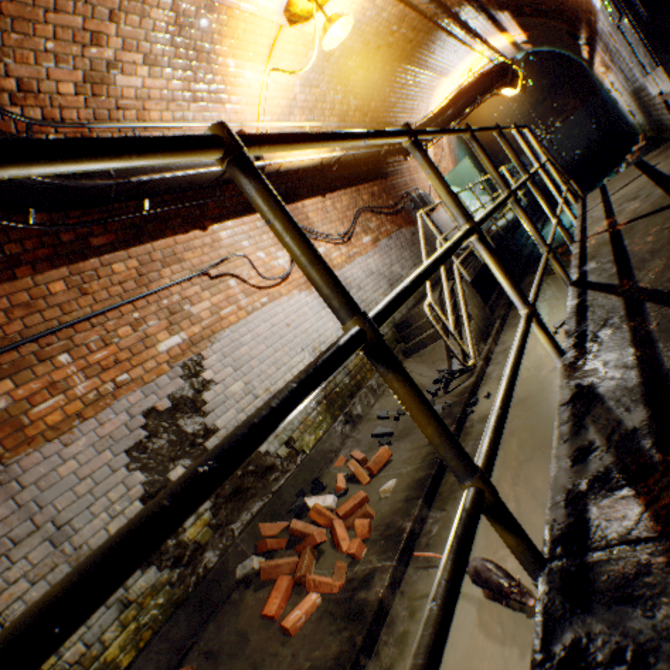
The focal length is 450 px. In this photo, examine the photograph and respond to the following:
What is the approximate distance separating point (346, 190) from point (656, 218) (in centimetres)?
617

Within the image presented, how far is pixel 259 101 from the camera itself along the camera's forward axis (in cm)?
606

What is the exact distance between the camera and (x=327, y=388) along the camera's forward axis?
582 centimetres

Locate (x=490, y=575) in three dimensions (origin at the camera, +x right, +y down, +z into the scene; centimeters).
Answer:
(81, 126, 227)

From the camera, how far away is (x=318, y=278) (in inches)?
39.6

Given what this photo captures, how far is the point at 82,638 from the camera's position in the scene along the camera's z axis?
114 inches

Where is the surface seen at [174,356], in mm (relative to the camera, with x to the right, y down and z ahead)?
(-1561, 222, 4458)

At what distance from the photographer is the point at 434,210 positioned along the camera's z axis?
38.8 feet

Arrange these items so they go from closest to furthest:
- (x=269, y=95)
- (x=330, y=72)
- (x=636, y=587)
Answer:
1. (x=636, y=587)
2. (x=269, y=95)
3. (x=330, y=72)

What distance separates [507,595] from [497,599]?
25 cm

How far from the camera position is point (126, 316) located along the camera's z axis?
4.27m

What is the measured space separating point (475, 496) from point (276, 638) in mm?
2784

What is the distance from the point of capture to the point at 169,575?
341 cm

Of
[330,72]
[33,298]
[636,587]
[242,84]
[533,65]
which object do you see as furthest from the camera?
[533,65]

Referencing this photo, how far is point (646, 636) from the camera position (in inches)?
29.8

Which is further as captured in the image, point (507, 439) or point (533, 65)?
point (533, 65)

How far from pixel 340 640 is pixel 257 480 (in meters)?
1.94

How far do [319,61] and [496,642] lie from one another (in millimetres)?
7206

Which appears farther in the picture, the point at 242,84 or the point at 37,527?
the point at 242,84

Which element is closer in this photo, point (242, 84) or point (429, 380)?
point (242, 84)

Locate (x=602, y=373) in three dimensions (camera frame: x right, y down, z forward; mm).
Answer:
(1012, 149, 1687)

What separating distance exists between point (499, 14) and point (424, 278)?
10.5 meters

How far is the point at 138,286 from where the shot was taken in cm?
448
